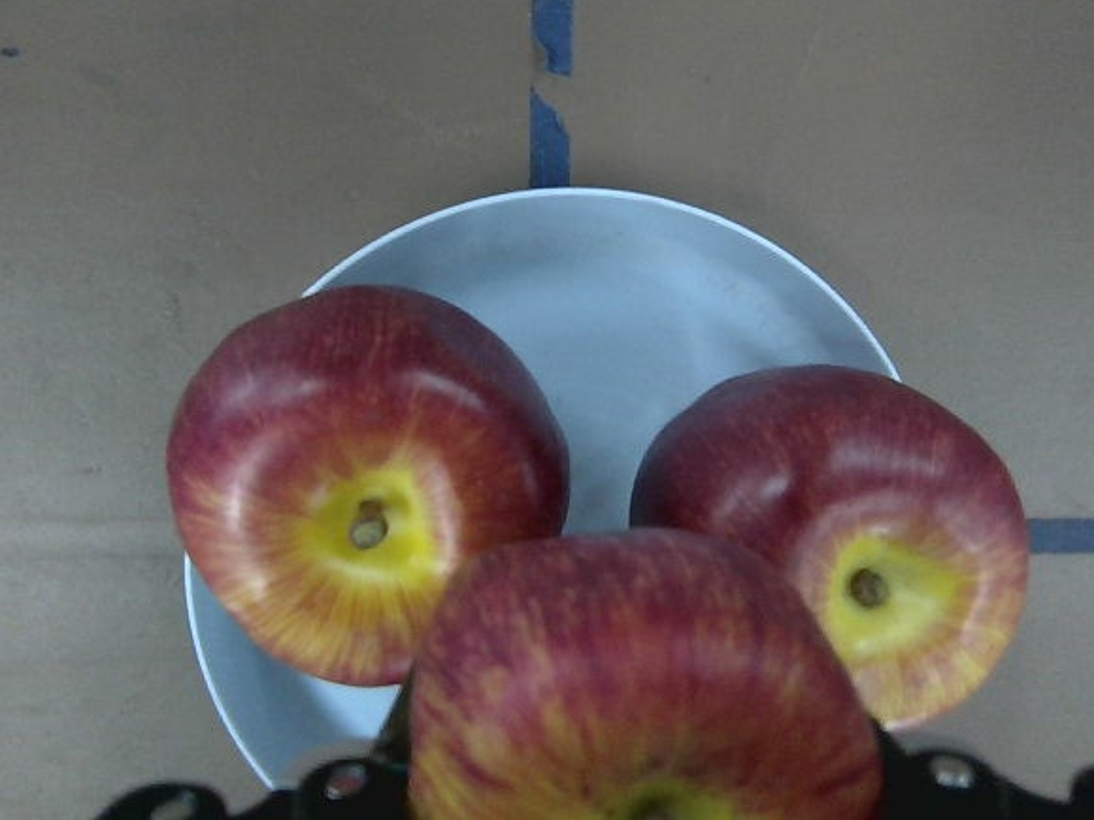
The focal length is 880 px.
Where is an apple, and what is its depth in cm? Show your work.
Location: (364, 438)
Opposite edges: (217, 598), (497, 337)
Apparent size = √((497 − 217)² + (598 − 337)²) = 383 px
Actual size ≈ 7.0 cm
Distance = focal length × actual size / apparent size = 880 × 7.0 / 383 = 16.1 cm
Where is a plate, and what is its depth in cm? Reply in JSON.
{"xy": [632, 300], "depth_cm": 21.5}
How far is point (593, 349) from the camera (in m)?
0.218
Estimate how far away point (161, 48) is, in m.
0.205
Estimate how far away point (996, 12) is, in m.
0.217
